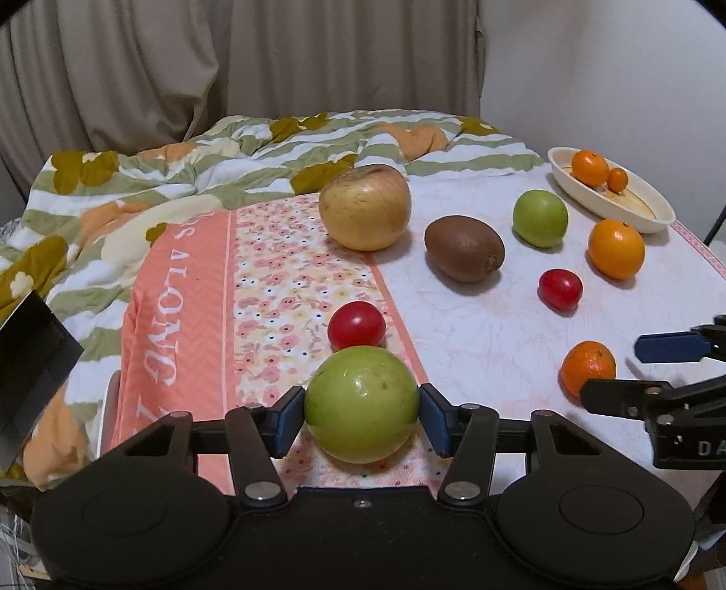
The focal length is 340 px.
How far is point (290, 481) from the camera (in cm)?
15.0
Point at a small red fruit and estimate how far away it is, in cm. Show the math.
Pixel: (356, 324)
Endpoints: (327, 327), (384, 321)
Size in the image = √((384 - 327)² + (327 - 321)²) = 57 px
True size ≈ 3.3 cm
Depth = focal length × true size / size in the image = 340 × 3.3 / 57 = 19.7 cm
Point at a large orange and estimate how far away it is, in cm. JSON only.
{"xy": [616, 246], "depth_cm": 22.5}
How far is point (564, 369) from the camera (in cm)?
17.6
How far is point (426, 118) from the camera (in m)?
1.085
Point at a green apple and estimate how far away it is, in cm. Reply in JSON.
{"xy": [361, 398], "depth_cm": 12.4}
